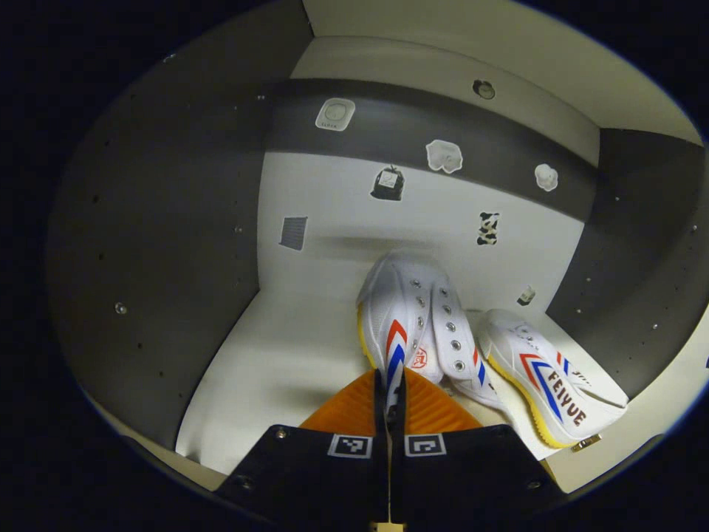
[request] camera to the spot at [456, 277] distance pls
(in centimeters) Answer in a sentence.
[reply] The spot at [456, 277] is at a depth of 29.0 cm.
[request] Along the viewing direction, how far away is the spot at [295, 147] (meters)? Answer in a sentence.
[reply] The spot at [295, 147] has a depth from the camera of 0.225 m.
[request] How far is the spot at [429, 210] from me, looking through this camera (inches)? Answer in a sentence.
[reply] The spot at [429, 210] appears at a camera distance of 9.9 in.
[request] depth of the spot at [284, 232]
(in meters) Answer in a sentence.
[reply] The spot at [284, 232] sits 0.268 m from the camera.
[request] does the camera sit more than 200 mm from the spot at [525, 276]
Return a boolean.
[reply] true
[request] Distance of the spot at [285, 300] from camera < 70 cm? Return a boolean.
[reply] true
